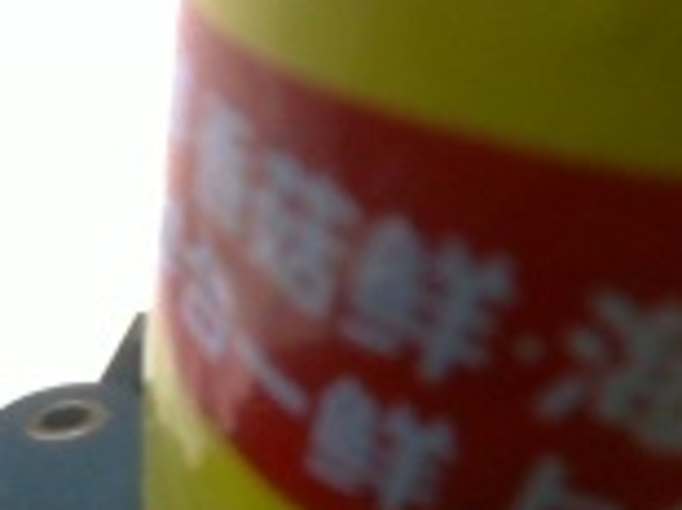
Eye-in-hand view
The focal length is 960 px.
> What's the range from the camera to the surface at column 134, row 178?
271 mm.
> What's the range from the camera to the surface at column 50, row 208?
256 mm.
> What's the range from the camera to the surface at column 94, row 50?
344 mm.
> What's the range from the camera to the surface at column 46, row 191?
264 mm.
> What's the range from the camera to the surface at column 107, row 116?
301 mm.
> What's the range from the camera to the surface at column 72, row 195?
261 mm.
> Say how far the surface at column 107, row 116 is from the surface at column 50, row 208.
55 mm.
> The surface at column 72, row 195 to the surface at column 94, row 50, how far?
102 mm.
